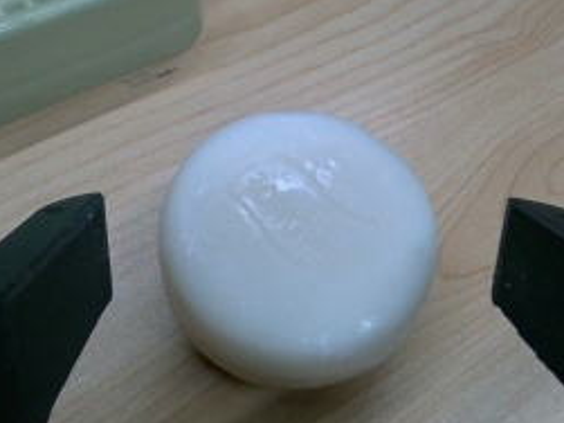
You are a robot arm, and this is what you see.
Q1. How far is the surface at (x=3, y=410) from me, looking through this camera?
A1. roughly 65 mm

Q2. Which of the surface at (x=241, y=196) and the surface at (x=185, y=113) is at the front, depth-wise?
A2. the surface at (x=241, y=196)

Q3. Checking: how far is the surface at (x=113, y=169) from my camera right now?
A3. roughly 150 mm

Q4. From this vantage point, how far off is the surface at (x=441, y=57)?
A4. roughly 186 mm

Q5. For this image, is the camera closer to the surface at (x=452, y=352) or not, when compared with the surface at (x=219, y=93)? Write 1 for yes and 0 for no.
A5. 1

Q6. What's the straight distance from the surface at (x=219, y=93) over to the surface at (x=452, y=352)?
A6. roughly 109 mm

